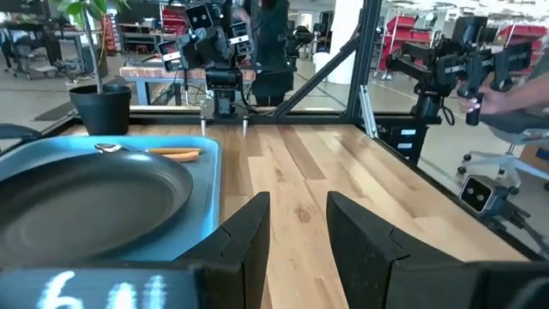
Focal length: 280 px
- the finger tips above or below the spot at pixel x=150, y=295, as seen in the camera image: above
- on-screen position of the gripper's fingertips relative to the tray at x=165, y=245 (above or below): above
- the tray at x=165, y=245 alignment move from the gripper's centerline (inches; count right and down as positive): -5.6, 6.0
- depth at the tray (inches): 12.9
